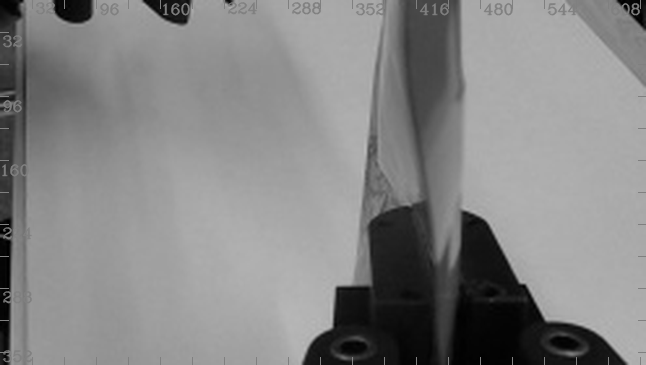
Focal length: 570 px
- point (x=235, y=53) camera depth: 51 centimetres
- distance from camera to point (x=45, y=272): 38 centimetres
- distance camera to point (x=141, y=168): 43 centimetres
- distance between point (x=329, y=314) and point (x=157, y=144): 19 centimetres
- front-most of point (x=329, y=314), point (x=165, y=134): point (x=329, y=314)
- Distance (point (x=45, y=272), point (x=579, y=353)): 37 centimetres
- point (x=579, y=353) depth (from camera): 7 centimetres
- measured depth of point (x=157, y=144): 44 centimetres
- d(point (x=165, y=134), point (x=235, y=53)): 11 centimetres
